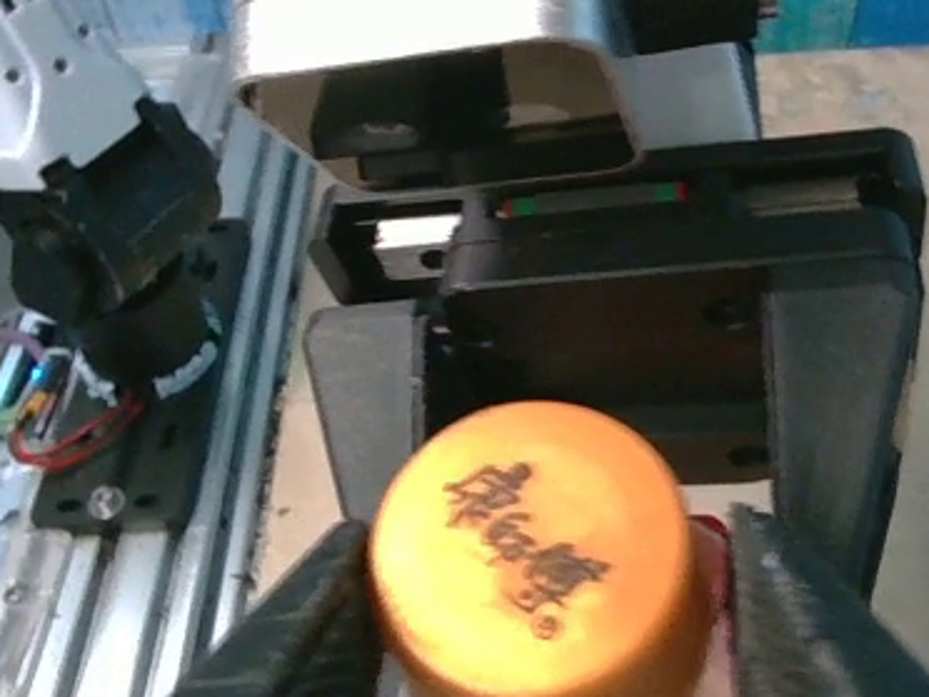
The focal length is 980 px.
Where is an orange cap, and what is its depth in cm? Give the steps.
Pixel: (545, 600)
Opposite edges: (385, 634), (693, 549)
Span in the image = √((693 − 385)² + (634 − 549)²) = 320 px
Physical span ≈ 2.7 cm
Depth = focal length × physical span ÷ span in the image = 980 × 2.7 ÷ 320 = 8.3 cm
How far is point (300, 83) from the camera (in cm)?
10.2
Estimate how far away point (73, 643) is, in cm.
40.1
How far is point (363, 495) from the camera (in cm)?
14.1
